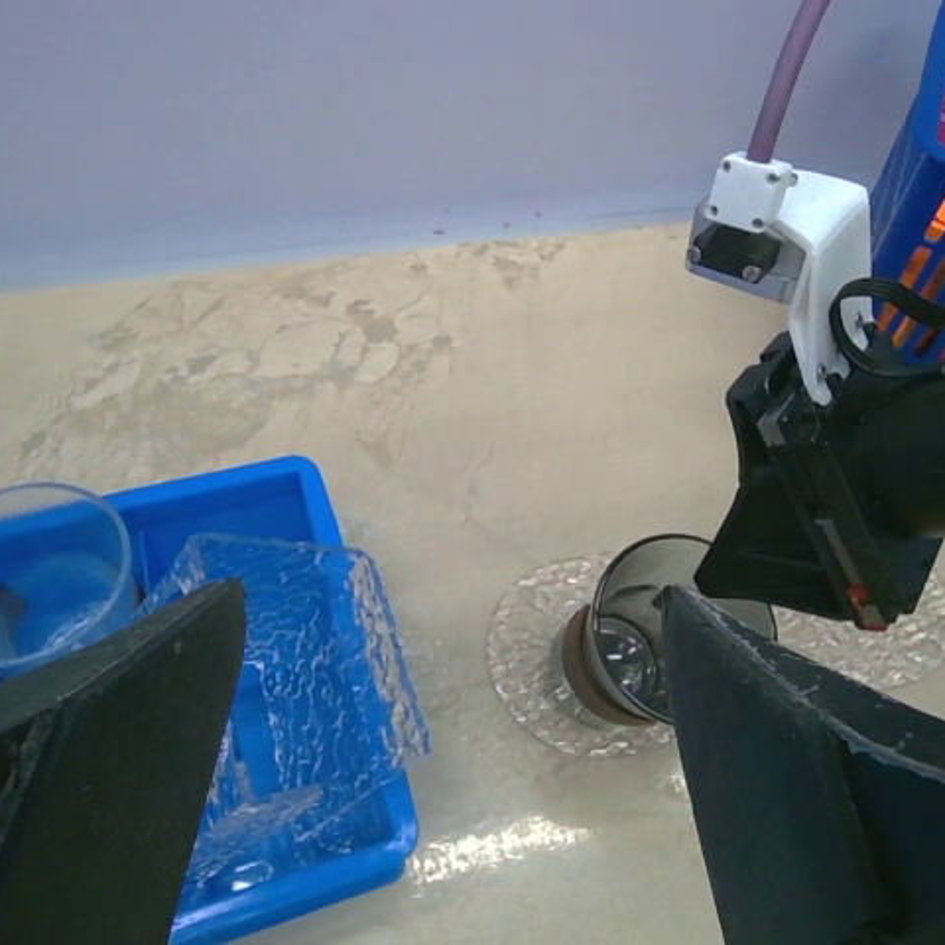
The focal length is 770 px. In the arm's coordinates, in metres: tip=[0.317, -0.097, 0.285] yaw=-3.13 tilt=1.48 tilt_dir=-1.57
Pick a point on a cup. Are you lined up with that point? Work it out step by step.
Cup: at (22, 579)
Spot straight below the gripper: (428, 867)
Error right in the picture ~ -0.194 m
Error up in the picture ~ 0.106 m
Picture right, in the arm's axes = (cos(yaw), sin(yaw)) = (cos(-3.13), sin(-3.13)) = (-1.000, -0.012)
Picture up, in the arm's axes = (-sin(yaw), cos(yaw)) = (0.012, -1.000)
Move = error right * picture right + error up * picture up = -0.194 * (-1.000, -0.012) + 0.106 * (0.012, -1.000) = (0.195, -0.104) m
Target = tip + move = (0.317, -0.097) + (0.195, -0.104) = (0.512, -0.201) m
Length of the move = sqrt(0.195**2 + (-0.104)**2) = 0.221 m
Lined up (within 0.02 m)? 0.221 >= 0.02, so no
